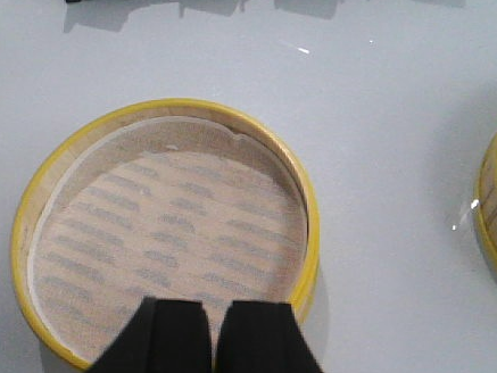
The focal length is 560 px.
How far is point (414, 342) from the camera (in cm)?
39.3
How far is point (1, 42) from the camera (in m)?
0.59
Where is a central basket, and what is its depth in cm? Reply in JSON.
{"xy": [173, 198], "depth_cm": 45.5}
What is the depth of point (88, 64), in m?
0.56
